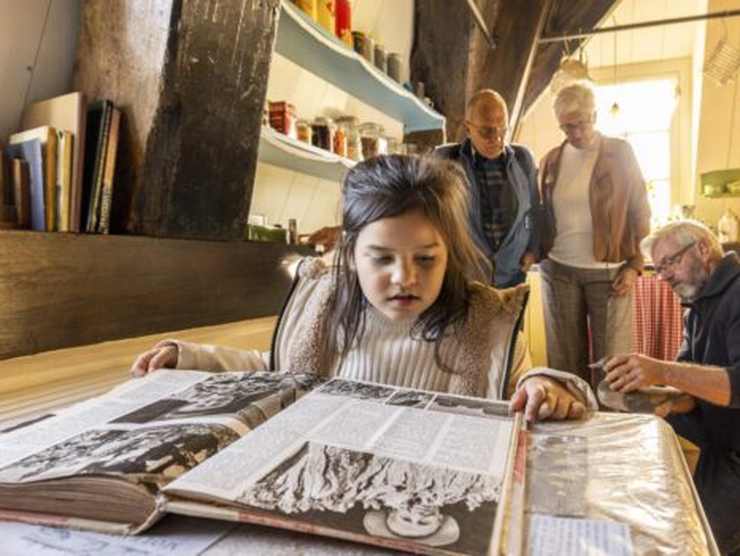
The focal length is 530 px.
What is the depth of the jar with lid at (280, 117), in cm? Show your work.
Edges: (284, 100), (284, 135)
True size ≈ 11.0 cm
Apparent size = 135 - 100 = 35 px
Distance from the camera = focal length · true size / apparent size = 530 · 11.0 / 35 = 166.6 cm
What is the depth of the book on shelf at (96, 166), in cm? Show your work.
Edges: (100, 100), (86, 231)
True size ≈ 27.7 cm
Apparent size = √((100 - 86)² + (231 - 100)²) = 132 px
Distance from the camera = focal length · true size / apparent size = 530 · 27.7 / 132 = 111.2 cm
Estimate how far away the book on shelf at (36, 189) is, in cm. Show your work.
Edges: (30, 138), (33, 230)
True size ≈ 17.6 cm
Apparent size = √((33 - 30)² + (230 - 138)²) = 92 px
Distance from the camera = focal length · true size / apparent size = 530 · 17.6 / 92 = 101.4 cm
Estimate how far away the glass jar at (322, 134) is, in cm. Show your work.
Edges: (322, 117), (322, 149)
True size ≈ 11.6 cm
Apparent size = 149 - 117 = 32 px
Distance from the camera = focal length · true size / apparent size = 530 · 11.6 / 32 = 192.1 cm
